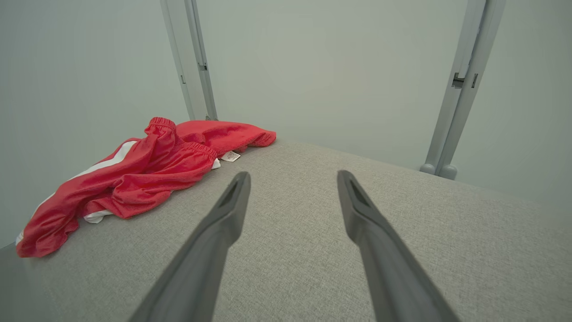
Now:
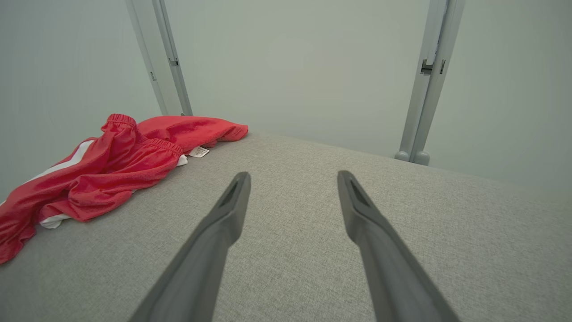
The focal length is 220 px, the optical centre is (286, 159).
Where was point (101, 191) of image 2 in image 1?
[143, 190]
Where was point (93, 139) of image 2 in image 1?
[135, 140]
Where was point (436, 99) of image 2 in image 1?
[467, 112]
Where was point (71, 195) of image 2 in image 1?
[116, 192]
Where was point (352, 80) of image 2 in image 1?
[380, 90]
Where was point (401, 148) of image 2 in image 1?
[427, 161]
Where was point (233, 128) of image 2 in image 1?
[263, 134]
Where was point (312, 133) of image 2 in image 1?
[335, 142]
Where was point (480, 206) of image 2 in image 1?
[518, 226]
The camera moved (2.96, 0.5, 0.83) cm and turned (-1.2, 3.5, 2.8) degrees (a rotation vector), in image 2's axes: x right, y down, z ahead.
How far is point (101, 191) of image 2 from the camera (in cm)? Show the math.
Match in image 1: (143, 190)
Lens distortion: too large to triangulate
Depth by eye: about 28.5 cm
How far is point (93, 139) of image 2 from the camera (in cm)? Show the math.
Match in image 1: (135, 140)
Lens distortion: too large to triangulate
Depth by eye: about 33.9 cm
